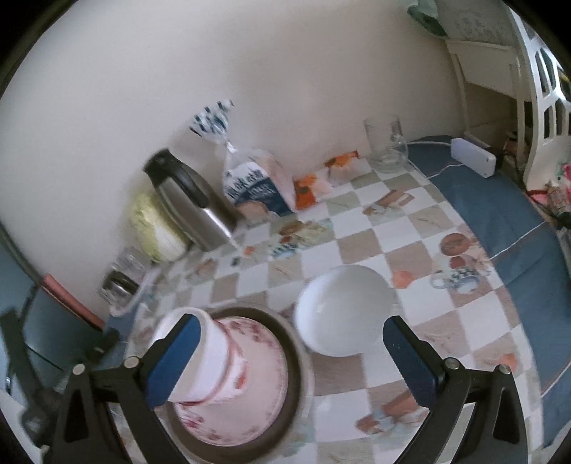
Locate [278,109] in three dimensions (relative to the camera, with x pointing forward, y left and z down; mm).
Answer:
(420, 25, -321)

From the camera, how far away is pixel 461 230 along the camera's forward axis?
26.8 cm

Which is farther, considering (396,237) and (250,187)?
(250,187)

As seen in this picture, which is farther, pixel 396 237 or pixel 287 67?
pixel 287 67

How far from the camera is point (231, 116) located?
423mm

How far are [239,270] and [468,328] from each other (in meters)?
0.41

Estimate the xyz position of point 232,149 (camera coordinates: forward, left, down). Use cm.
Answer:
(42.6, 12.4, -22.2)

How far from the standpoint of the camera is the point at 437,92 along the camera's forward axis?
34.7cm

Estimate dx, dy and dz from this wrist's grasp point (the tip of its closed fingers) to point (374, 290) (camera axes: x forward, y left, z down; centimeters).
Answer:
(11.4, -9.9, 0.9)

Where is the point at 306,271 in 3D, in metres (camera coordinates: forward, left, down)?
(0.362, -0.029, 0.033)

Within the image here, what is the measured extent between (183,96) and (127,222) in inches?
18.76

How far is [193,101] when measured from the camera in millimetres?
387

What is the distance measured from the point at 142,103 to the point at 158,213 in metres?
0.30

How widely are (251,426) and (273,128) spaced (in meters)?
0.55

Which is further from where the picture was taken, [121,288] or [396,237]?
[121,288]

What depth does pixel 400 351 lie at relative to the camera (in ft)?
0.28

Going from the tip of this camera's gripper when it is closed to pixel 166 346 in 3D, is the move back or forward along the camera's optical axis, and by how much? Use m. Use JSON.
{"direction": "back", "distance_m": 0.050}

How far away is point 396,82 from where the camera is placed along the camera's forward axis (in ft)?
1.16

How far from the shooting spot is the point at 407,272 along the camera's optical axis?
279 mm

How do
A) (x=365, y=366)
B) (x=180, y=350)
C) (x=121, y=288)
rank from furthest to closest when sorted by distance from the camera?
(x=121, y=288) > (x=365, y=366) > (x=180, y=350)

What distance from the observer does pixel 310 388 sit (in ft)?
0.62

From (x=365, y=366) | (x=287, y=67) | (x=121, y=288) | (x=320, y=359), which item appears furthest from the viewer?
(x=121, y=288)

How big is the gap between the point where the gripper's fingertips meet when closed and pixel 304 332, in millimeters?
125

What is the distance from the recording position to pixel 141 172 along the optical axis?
497 mm

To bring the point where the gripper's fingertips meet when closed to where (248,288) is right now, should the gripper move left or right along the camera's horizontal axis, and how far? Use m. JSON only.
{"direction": "left", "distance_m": 0.076}

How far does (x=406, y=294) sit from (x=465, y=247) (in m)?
0.12

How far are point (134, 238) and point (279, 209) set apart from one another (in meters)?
0.58
